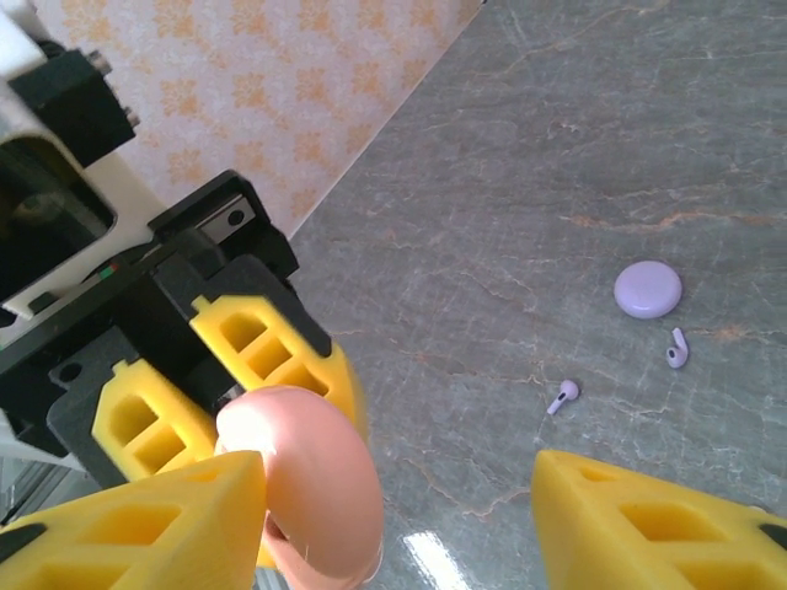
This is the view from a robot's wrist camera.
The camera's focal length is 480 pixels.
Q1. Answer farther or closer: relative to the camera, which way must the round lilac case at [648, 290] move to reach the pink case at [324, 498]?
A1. closer

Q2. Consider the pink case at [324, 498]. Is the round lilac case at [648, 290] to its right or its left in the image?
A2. right

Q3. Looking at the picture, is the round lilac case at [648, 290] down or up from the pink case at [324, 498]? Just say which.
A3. up

